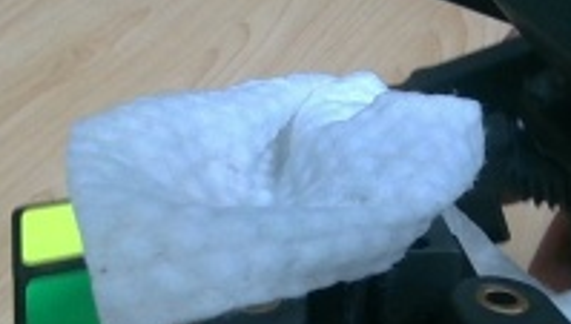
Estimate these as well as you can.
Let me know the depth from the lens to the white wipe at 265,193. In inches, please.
about 3.5 inches
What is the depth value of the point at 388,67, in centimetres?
about 36.8 centimetres
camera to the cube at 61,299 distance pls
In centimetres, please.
about 10.0 centimetres
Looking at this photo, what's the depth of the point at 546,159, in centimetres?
about 14.3 centimetres
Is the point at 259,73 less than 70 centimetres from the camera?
yep
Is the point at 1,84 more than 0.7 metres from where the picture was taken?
nope
